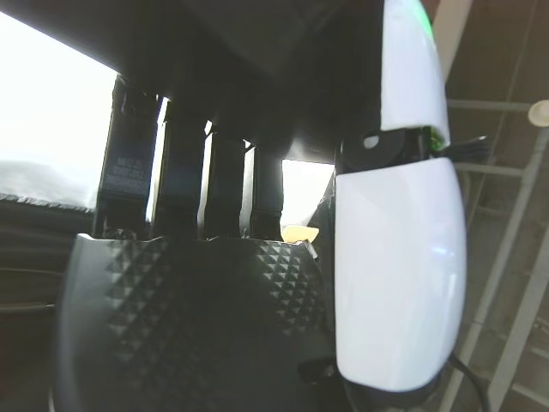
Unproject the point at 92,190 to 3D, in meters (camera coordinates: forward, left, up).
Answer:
(0.378, 0.256, 0.049)

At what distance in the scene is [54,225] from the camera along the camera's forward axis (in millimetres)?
366

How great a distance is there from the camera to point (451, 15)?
189.6cm

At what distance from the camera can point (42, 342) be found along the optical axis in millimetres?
464

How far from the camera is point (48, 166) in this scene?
335mm

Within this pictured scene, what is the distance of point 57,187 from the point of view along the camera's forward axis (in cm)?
35.1

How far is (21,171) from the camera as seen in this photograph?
0.319 m

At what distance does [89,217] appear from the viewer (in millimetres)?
389

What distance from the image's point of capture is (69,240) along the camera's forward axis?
0.389 m

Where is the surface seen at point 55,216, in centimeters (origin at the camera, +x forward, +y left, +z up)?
(36.2, 29.5, 1.3)

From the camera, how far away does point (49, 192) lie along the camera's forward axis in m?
0.347
